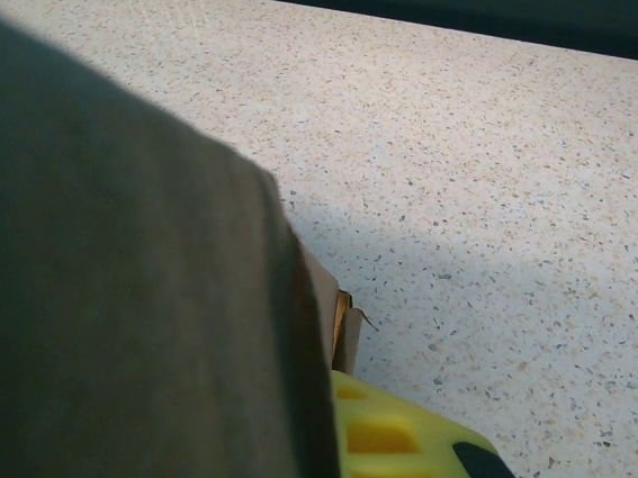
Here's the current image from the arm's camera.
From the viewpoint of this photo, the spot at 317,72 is 37.6 cm away.
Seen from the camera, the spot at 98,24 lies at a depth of 43.0 cm.
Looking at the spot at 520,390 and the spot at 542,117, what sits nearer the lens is the spot at 520,390.
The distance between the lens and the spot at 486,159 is 30.9 cm.
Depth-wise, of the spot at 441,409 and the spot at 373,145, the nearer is the spot at 441,409.
